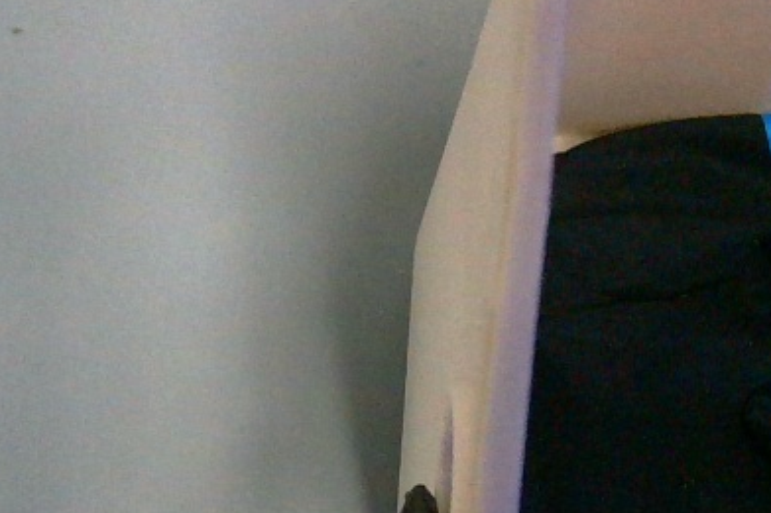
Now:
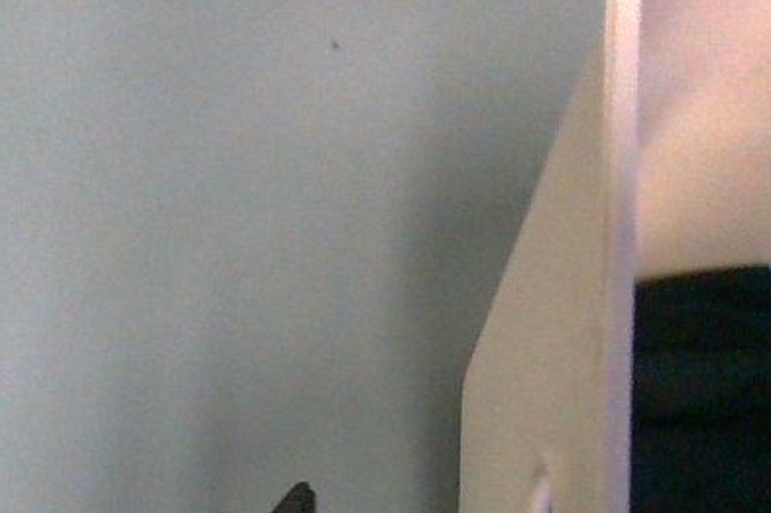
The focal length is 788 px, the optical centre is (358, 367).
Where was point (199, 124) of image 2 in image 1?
[129, 37]
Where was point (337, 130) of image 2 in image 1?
[266, 43]
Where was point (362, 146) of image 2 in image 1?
[291, 60]
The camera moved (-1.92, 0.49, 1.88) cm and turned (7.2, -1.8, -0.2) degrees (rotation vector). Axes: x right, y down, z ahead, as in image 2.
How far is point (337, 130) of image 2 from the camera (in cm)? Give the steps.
Same point in image 1: (266, 43)
Lens distortion: small
Without the rotation = (266, 43) rotated by (-7.2, 1.8, 0.2) degrees = (295, 154)
Shift in x = 295 − 337 = -42 px
Pixels from centre = 295 − 358 = -63 px
Depth = (focal length × move right − pixels from centre × move ahead) / shift = (788 × (-1.92) − (-63) × 1.88) / (-42) = (-1512.96 − (-118.44)) / (-42) = -1394.52 / (-42) = 33.2 cm
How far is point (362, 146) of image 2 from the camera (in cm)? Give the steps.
Same point in image 1: (291, 60)
Lens distortion: small
Without the rotation = (291, 60) rotated by (-7.2, 1.8, 0.2) degrees = (319, 170)
Shift in x = 319 − 362 = -43 px
Pixels from centre = 319 − 358 = -39 px
Depth = (focal length × move right − pixels from centre × move ahead) / shift = (788 × (-1.92) − (-39) × 1.88) / (-43) = (-1512.96 − (-73.32)) / (-43) = -1439.64 / (-43) = 33.5 cm
